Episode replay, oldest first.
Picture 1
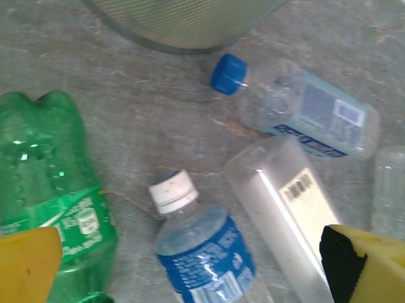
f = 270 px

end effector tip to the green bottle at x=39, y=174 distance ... 4.0 in
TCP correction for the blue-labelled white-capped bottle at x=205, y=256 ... right: 0.4 in; down: 2.6 in
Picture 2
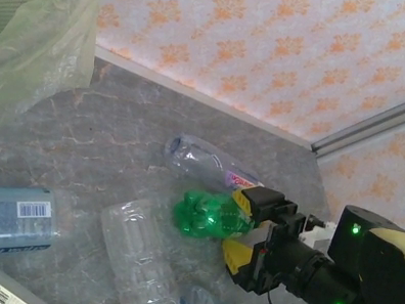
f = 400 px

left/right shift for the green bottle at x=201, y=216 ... right: 2.0 in
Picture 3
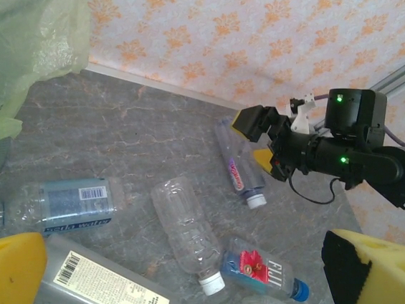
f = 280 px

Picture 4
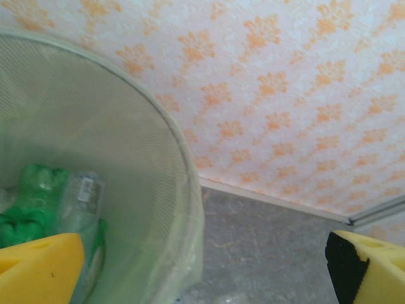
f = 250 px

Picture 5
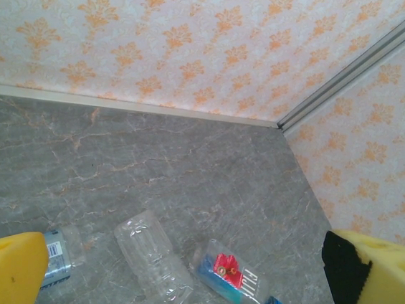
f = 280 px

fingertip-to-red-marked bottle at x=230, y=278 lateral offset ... right: 2.7 in
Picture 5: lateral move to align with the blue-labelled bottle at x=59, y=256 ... left: 5.3 in
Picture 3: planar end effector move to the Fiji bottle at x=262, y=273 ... right: 4.6 in; down: 10.9 in
